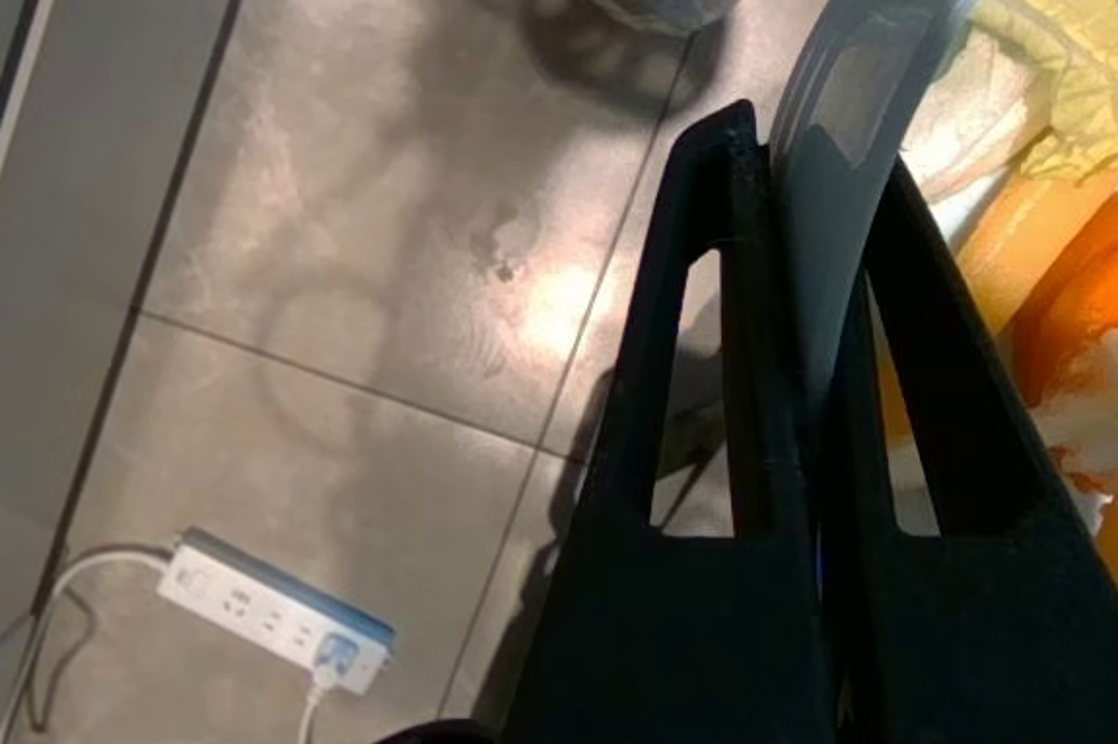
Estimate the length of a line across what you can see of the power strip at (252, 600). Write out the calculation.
Actual size ≈ 21.2 cm
Edges: (169, 558), (382, 667)
Size in the image = sqrt((382 - 169)^2 + (667 - 558)^2) = 239 px
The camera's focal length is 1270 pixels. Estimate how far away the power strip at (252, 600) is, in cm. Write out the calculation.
Depth = focal length * actual size / size in the image = 1270 * 21.2 / 239 = 112.7 cm
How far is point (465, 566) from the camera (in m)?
1.167
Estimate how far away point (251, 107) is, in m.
1.085
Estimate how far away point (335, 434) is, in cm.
113.9
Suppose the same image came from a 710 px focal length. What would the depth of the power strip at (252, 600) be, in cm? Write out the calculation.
Depth = focal length * actual size / size in the image = 710 * 21.2 / 239 = 63.0 cm
